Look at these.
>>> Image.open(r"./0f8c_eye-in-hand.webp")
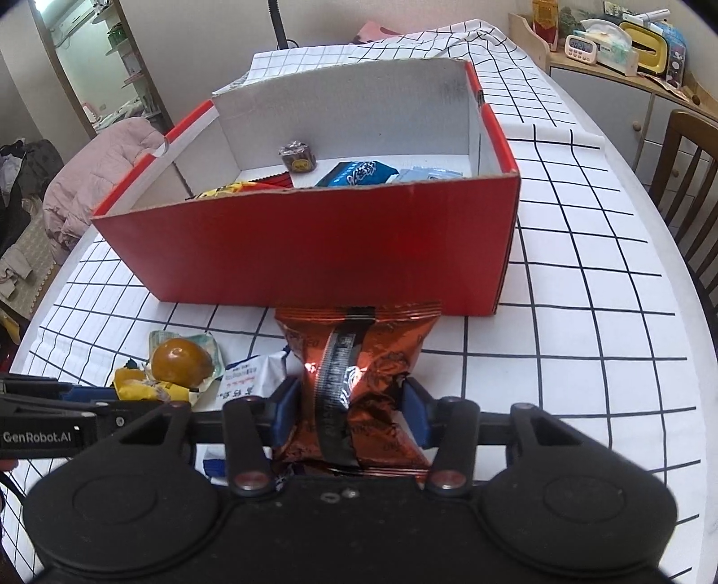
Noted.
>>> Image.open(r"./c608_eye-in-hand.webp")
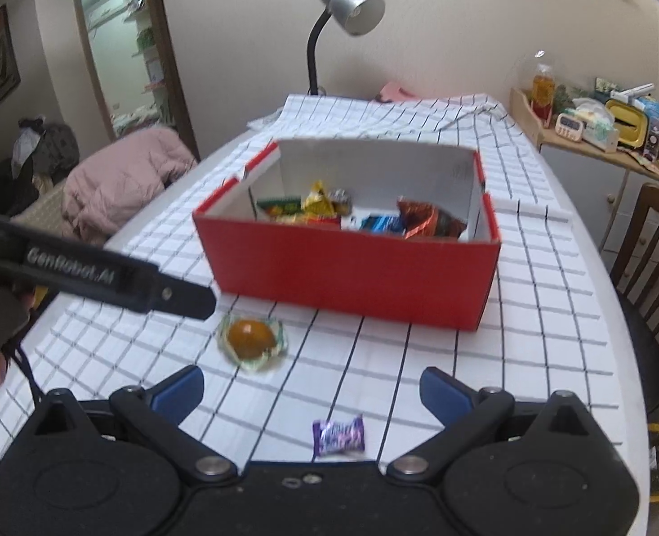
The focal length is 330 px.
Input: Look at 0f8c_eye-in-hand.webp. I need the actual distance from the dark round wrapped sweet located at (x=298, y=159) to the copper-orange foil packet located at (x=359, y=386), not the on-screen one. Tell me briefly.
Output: roughly 279 mm
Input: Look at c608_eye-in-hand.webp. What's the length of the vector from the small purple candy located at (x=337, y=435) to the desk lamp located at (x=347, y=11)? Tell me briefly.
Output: Around 868 mm.
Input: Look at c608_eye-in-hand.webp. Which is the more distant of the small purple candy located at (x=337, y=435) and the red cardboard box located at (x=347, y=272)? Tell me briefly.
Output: The red cardboard box sits farther back.
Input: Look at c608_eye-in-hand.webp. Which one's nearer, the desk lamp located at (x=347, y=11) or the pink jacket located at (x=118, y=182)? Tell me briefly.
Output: The nearer one is the desk lamp.
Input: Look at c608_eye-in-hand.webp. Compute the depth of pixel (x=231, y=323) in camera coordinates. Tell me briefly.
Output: Maybe 306 mm.
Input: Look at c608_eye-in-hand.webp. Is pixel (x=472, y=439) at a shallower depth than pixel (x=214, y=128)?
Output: yes
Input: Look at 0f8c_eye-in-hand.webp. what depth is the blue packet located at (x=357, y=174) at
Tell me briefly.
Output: The depth is 261 mm.
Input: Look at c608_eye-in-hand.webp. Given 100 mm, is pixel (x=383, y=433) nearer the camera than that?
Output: no
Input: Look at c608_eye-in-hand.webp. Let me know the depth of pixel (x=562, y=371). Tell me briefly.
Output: It's about 249 mm away.
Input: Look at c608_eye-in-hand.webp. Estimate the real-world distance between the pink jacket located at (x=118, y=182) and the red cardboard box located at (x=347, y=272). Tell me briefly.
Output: Around 1015 mm, point to point.
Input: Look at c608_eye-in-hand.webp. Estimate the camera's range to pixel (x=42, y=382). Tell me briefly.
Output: Estimated at 275 mm.
